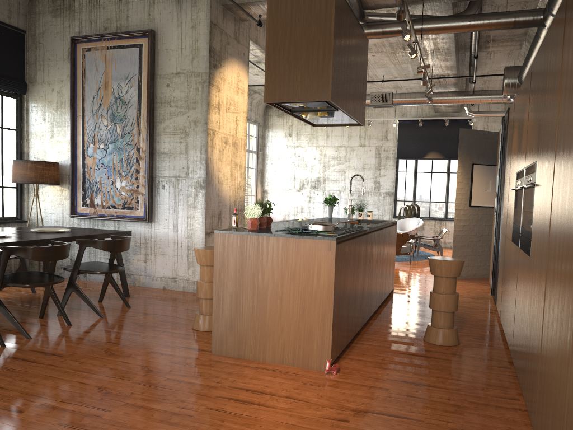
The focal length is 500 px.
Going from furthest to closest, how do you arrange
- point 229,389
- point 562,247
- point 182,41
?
point 182,41 → point 229,389 → point 562,247

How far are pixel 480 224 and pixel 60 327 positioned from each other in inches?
330

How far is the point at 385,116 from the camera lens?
58.5ft

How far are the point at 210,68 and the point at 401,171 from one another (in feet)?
37.4

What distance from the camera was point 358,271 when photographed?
560 centimetres

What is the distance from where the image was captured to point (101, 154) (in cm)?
849

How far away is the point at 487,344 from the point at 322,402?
2.68m

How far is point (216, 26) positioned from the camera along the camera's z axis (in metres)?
7.93

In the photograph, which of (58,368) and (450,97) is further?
(450,97)

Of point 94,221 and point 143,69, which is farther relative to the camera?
point 94,221

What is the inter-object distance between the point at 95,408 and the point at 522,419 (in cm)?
322

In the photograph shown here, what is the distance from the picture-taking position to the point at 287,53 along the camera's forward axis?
15.3 feet

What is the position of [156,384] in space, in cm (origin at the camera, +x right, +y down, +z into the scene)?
(-110, 130, 418)

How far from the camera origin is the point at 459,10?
950 centimetres

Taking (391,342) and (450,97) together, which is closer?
(391,342)

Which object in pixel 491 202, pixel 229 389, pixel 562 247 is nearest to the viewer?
pixel 562 247

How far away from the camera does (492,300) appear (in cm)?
830

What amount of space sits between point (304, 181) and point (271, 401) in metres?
15.5

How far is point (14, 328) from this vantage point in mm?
5672

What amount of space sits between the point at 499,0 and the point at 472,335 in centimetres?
632

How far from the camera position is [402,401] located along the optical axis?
4.02 m

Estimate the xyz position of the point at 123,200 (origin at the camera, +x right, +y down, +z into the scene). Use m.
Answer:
(-2.74, -0.52, 8.37)

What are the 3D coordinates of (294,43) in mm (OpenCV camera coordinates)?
(70, -1747, 4621)
